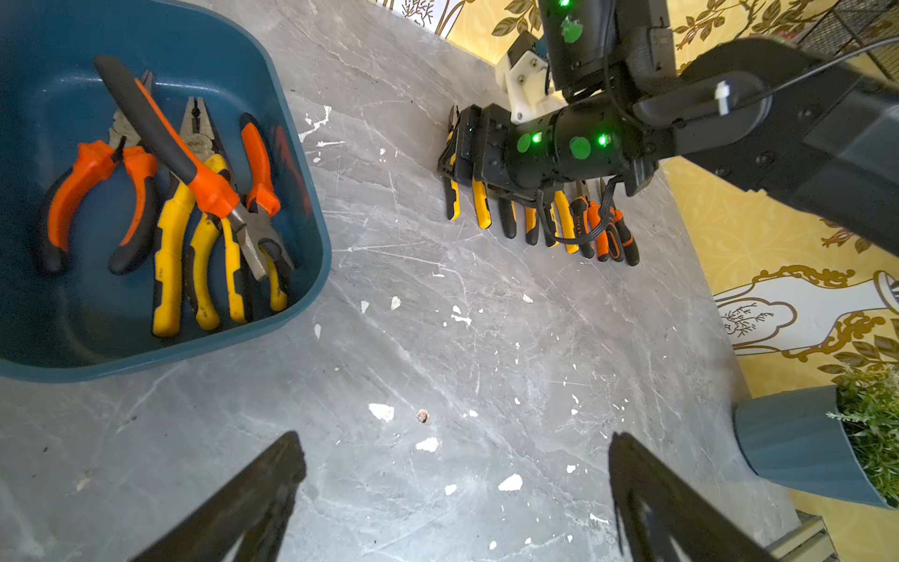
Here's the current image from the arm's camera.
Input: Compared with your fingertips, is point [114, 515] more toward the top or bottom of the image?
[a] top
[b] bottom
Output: [b] bottom
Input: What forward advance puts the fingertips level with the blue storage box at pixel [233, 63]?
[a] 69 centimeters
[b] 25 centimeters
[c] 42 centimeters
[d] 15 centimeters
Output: [b] 25 centimeters
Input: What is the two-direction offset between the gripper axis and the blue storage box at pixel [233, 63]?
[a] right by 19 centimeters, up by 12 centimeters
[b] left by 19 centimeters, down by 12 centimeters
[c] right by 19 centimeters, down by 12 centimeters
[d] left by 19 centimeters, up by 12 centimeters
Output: [d] left by 19 centimeters, up by 12 centimeters
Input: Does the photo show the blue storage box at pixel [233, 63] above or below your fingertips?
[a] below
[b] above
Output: [b] above
